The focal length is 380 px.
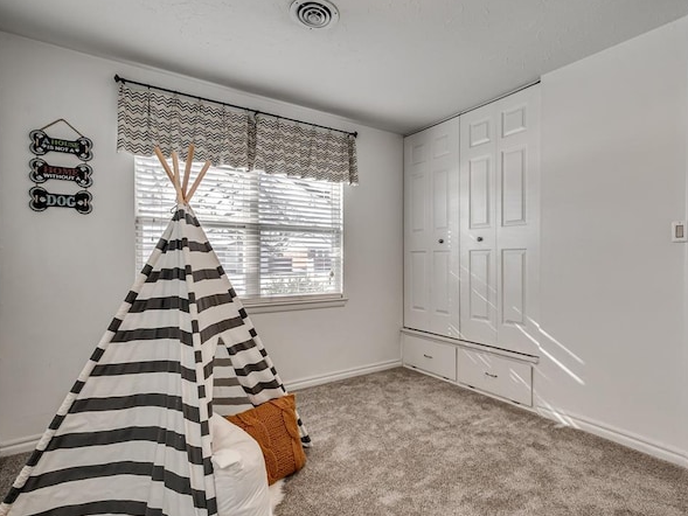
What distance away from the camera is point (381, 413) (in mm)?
2733

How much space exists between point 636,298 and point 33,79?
378 centimetres

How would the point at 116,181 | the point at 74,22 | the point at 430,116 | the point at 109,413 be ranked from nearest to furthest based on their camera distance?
1. the point at 109,413
2. the point at 74,22
3. the point at 116,181
4. the point at 430,116

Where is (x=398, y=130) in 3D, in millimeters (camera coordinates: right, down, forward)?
(551, -1277, 3824)

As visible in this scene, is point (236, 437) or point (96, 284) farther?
point (96, 284)

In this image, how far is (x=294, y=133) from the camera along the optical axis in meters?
3.21

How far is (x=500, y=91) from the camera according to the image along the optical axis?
2924mm

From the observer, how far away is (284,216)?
322 centimetres

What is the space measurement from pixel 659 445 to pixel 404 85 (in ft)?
9.11

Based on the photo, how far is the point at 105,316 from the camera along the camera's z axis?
2464 millimetres

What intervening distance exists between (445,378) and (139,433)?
2613 mm

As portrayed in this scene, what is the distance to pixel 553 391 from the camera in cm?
261

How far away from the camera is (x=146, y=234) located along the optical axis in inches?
103

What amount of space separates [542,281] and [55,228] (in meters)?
3.20

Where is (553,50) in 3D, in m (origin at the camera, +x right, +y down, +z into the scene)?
(1.30, -1.28, 2.37)

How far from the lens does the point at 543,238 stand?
2682 millimetres

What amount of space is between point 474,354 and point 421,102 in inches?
84.3

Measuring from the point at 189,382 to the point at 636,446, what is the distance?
2484 millimetres

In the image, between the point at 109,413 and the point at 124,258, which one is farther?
the point at 124,258

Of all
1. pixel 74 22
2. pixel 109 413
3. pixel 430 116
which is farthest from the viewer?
pixel 430 116

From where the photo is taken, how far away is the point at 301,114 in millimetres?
3301

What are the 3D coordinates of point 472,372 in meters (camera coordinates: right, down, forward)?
(1.09, 0.98, 3.20)
